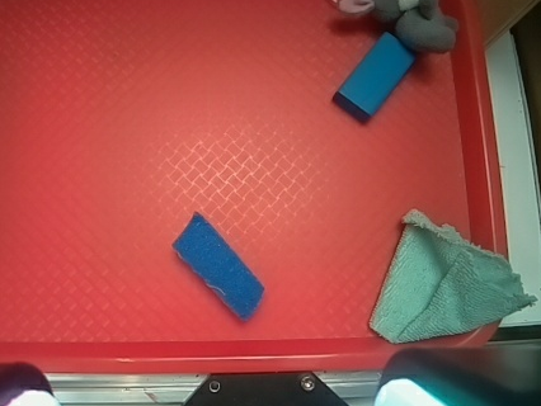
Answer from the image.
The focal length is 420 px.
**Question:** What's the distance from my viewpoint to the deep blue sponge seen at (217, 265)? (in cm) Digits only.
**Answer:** 28.9

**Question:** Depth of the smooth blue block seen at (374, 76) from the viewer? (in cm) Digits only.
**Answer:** 33.5

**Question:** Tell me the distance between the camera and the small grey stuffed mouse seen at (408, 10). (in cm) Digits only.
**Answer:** 33.5

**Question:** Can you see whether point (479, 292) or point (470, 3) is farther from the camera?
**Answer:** point (470, 3)

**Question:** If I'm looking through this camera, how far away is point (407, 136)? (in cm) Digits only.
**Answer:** 33.9

